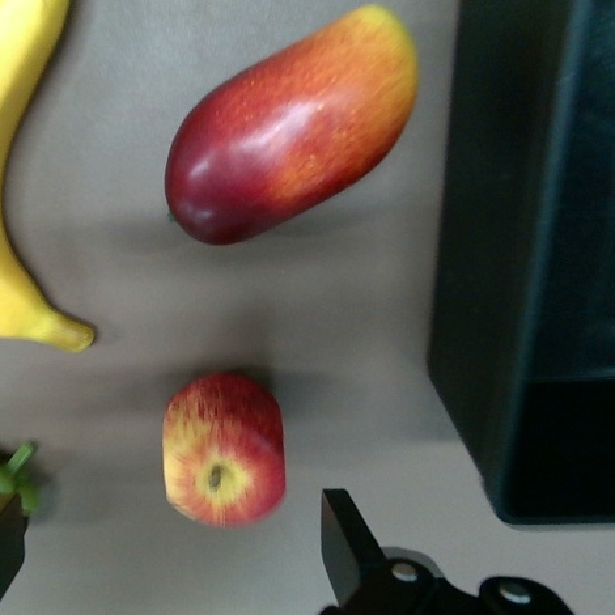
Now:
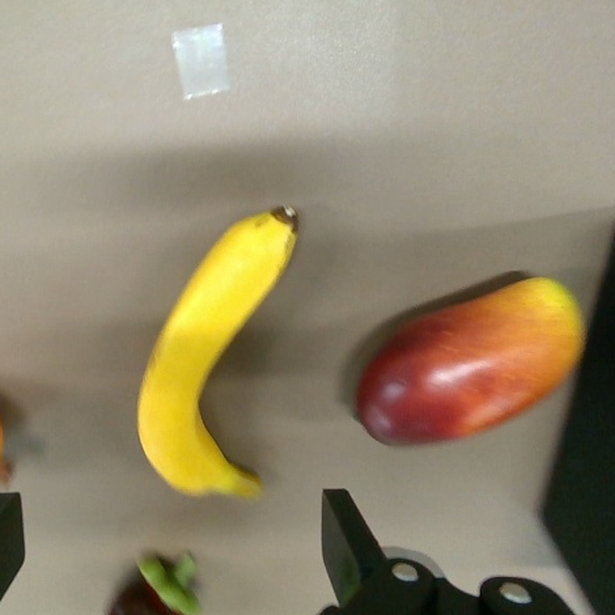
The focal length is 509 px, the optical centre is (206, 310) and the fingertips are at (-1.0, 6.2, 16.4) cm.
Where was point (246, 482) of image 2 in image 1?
[73, 332]
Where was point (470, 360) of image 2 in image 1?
[284, 113]
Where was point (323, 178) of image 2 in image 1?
out of view
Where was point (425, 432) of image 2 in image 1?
[245, 215]
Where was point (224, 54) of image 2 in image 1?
out of view
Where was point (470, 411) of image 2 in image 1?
[290, 176]
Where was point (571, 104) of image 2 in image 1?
out of view
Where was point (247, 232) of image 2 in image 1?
out of view
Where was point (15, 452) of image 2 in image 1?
out of view
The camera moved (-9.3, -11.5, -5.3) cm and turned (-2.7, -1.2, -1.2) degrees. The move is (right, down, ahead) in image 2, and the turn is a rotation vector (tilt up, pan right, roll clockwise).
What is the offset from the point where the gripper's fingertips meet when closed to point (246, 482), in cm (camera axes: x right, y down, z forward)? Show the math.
Same point in image 1: (73, 332)
Lens distortion: small
Corrected for the turn = (73, 332) rotated by (2.7, 1.2, 1.2) degrees = (84, 305)
Shift in y = 305 - 482 = -177 px
Pixels from centre = 305 - 310 = -5 px
Depth = (focal length × move down - pixels from centre × move ahead) / shift = (509 × (-11.5) - (-5) × (-5.3)) / (-177) = (-5853.5 - 26.5) / (-177) = -5880 / (-177) = 33.2 cm
Right of the camera = (x - centre x) × depth / focal length = (246 - 206) × 33.2 / 509 = 2.6 cm
Down from the camera = (y - centre y) × depth / focal length = (482 - 310) × 33.2 / 509 = 11.2 cm
From the fingertips = (right, down, depth) - fingertips = (2.6, 11.2, 33.2) - (-1.0, 6.2, 16.4) = (3.6, 5.0, 16.8) cm
Would closing now pinch that exact spot? no
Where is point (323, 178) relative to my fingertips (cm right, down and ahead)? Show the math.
Same point in image 1: out of view, so can't triangulate
Depth ≈ 26.1 cm
Right of the camera = (x - centre x) × depth / focal length = (323 - 206) × 26.1 / 509 = 6.0 cm
Down from the camera = (y - centre y) × depth / focal length = (178 - 310) × 26.1 / 509 = -6.8 cm
From the fingertips = (right, down, depth) - fingertips = (6.0, -6.8, 26.1) - (-1.0, 6.2, 16.4) = (7.0, -13.0, 9.7) cm
Would closing now pinch that exact spot? no
